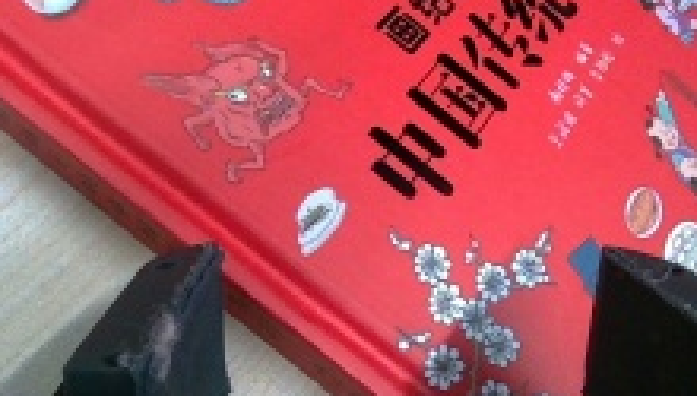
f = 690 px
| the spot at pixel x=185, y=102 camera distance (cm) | 10.0 |
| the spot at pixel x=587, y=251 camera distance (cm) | 11.7 |
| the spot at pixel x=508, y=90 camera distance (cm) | 13.1 |
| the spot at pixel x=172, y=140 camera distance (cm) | 9.7 |
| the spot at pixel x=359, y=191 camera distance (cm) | 10.4 |
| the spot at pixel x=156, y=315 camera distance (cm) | 7.2 |
